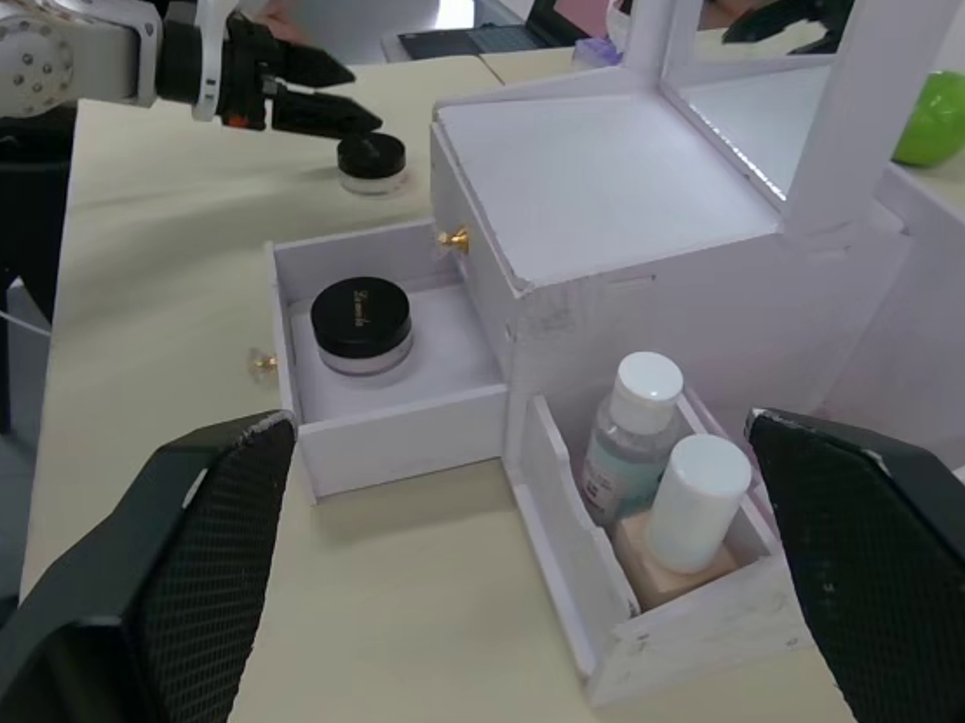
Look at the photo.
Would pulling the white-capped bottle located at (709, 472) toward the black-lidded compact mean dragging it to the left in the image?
yes

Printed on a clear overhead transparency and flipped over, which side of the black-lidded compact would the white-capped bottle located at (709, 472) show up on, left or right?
left

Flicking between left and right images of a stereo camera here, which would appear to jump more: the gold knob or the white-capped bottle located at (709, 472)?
the white-capped bottle

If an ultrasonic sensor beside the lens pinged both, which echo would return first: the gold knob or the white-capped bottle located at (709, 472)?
the white-capped bottle

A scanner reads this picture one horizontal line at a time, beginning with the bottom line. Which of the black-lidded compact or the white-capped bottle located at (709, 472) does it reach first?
the white-capped bottle

